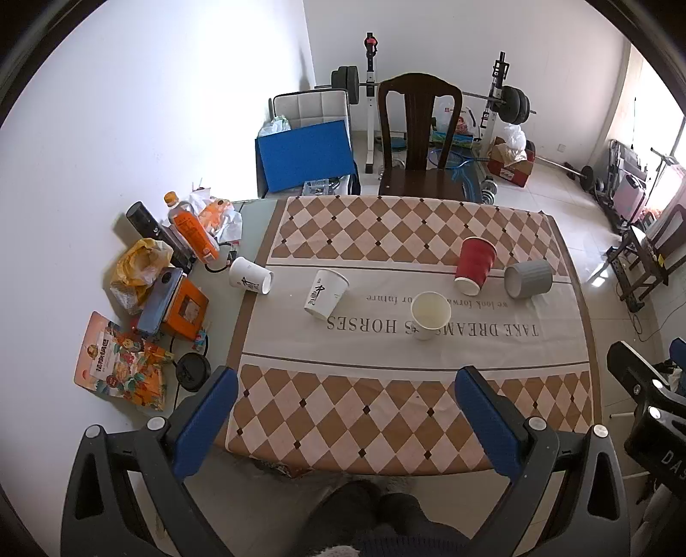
What distance separates the grey cup at (528, 279) from the camera? A rough figure will do. Reply in plain English. Maybe 48cm.
Can you tell me which is farther away, the spot at (426, 450) or the orange bottle at (191, 231)? Reply in plain English. The orange bottle at (191, 231) is deeper.
What is the distance between the red cup at (473, 266) and the cream cup at (430, 315), measured point to point? A rough figure will do. Reply in plain English. That's roughly 16cm.
Determine whether the black disc at (193, 370) is positioned farther from the camera than the checkered tablecloth at (386, 223). (yes/no) no
In this picture, how far from the camera is the white printed cup at (325, 294)? A rough figure will do. Reply in plain English. 52cm or so.
